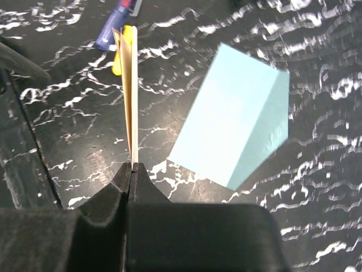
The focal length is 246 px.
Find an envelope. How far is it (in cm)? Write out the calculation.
Pixel: (232, 119)
Opposite edges: (212, 180), (265, 64)
Size in the image = √((265 − 212)² + (180 − 64)²) = 128 px
True size ≈ 21.8 cm
Distance from the camera = focal length × true size / size in the image = 246 × 21.8 / 128 = 41.9 cm
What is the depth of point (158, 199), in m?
0.090
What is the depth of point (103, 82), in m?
0.423
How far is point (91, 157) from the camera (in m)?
0.423
